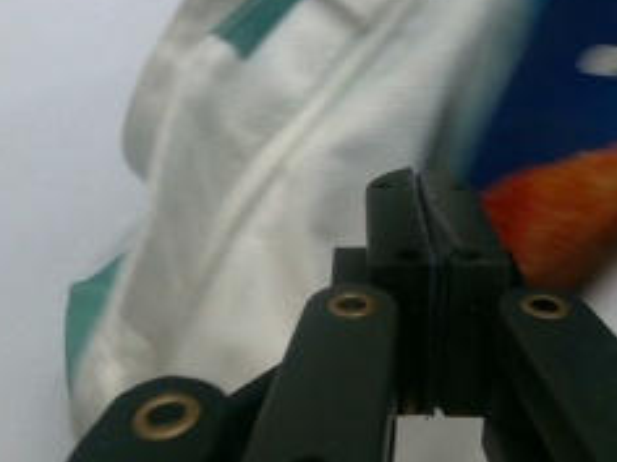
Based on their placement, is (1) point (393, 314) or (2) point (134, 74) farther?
(2) point (134, 74)

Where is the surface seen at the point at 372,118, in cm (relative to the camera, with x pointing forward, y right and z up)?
(14.1, 1.6, 2.8)

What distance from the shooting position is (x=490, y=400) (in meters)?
0.08

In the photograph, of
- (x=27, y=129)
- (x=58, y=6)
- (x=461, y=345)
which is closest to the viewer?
(x=461, y=345)

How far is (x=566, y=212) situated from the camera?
0.14 meters

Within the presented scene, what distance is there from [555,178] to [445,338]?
69 millimetres

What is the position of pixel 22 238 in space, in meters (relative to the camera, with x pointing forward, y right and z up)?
(0.219, -0.103, -0.003)

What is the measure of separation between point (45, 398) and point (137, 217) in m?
0.07

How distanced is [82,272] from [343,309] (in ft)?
0.52

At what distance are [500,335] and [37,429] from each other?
0.16 meters

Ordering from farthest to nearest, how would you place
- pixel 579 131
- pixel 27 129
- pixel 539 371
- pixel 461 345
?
pixel 27 129, pixel 579 131, pixel 461 345, pixel 539 371

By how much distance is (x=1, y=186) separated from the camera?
232 millimetres

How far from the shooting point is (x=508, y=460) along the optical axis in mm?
74

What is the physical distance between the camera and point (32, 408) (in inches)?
7.28

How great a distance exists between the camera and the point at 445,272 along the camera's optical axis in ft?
0.27

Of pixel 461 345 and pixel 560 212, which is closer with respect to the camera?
pixel 461 345

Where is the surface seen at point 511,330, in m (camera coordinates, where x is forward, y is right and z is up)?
(0.070, 0.026, -0.013)

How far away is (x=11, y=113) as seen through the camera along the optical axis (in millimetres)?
253

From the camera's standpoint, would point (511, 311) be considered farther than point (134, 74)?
No

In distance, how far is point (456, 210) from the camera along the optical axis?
9.7cm

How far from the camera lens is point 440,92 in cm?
14.0

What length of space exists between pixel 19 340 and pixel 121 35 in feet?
0.52

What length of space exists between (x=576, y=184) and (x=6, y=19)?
0.896 feet
